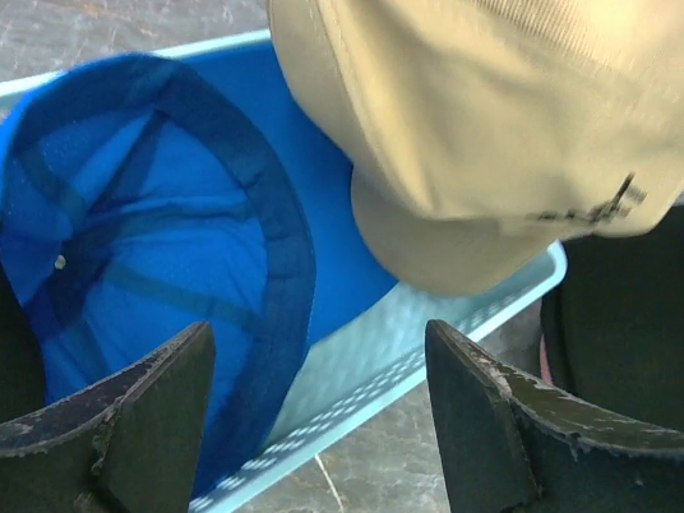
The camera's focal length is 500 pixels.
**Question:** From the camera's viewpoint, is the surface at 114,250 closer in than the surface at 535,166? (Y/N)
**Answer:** N

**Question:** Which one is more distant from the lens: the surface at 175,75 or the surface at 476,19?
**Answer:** surface at 175,75

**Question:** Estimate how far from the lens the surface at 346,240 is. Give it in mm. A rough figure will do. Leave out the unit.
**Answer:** 332

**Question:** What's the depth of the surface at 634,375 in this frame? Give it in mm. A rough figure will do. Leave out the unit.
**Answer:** 254

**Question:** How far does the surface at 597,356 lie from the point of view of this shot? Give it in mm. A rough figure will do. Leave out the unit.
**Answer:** 263

